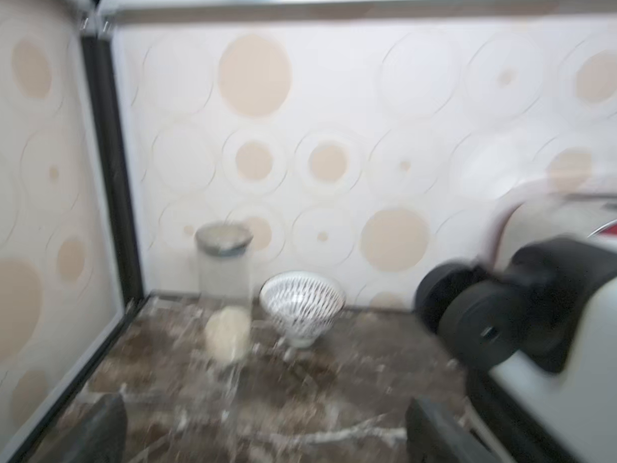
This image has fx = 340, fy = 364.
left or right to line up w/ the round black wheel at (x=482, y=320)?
right
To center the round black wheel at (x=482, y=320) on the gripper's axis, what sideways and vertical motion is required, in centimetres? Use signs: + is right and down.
13.5, 5.9
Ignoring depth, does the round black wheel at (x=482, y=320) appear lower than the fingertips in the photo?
no
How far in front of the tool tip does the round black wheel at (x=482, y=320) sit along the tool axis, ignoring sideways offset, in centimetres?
9.9
